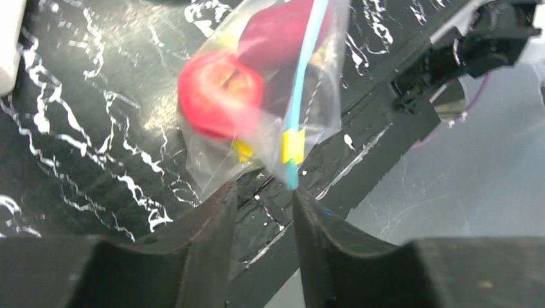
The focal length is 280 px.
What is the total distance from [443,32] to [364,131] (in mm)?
272

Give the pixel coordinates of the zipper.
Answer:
(302, 83)

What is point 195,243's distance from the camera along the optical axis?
7.2 centimetres

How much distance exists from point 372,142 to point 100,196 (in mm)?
383

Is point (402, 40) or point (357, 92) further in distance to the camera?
point (402, 40)

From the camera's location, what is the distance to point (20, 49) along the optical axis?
294 millimetres

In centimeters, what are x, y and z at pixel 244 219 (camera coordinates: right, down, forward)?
(-3.0, 8.3, 36.7)

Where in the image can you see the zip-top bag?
[257,109]

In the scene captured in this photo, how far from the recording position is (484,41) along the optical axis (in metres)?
0.368

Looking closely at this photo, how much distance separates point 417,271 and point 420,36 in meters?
0.574

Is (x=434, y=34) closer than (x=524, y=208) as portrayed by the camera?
Yes

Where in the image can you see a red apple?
[220,93]

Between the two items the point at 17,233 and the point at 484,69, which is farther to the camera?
the point at 484,69

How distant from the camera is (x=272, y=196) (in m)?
0.382

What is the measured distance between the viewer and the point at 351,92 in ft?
1.428

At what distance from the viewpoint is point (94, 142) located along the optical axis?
31.2cm

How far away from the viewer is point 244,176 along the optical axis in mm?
376

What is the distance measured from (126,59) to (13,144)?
0.148 m

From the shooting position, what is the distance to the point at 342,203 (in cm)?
41.4

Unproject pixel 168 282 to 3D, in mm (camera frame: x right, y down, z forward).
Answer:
(-19, 24, 52)
